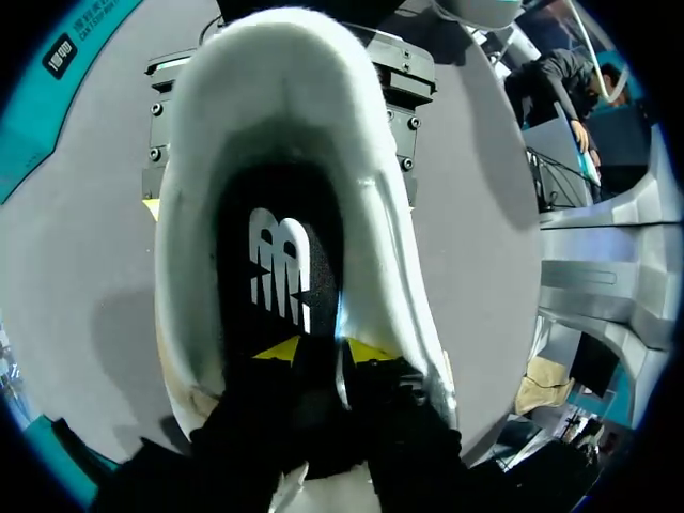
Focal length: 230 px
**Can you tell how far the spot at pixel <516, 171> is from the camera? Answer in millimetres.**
~203mm

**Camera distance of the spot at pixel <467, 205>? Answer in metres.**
~0.178m

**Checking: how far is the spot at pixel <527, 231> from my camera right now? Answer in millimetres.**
~209mm

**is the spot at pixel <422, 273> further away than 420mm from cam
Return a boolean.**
false

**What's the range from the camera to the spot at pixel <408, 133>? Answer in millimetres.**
~88mm

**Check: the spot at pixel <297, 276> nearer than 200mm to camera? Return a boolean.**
true

